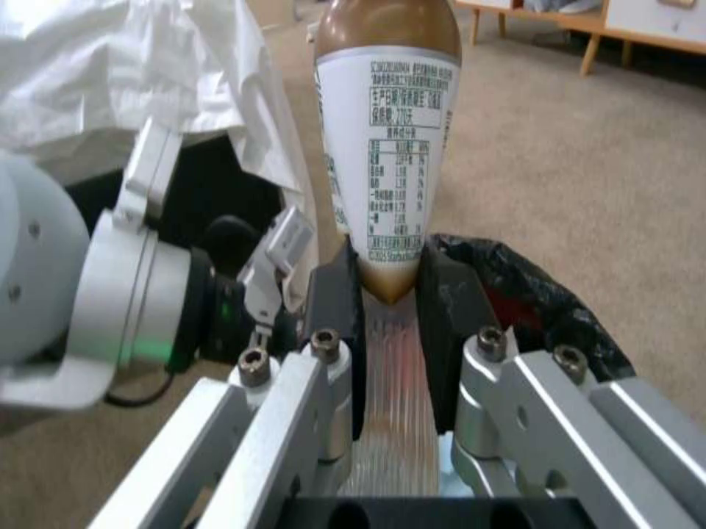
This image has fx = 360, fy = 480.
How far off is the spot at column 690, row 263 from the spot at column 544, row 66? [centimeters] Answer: About 114.6 centimeters
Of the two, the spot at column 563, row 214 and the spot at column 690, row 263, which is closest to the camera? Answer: The spot at column 690, row 263
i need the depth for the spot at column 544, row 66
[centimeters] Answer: About 164.8 centimeters
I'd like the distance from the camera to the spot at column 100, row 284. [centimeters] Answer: About 21.5 centimeters
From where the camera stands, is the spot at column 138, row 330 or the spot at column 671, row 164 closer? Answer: The spot at column 138, row 330
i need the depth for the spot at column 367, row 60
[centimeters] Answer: About 9.0 centimeters
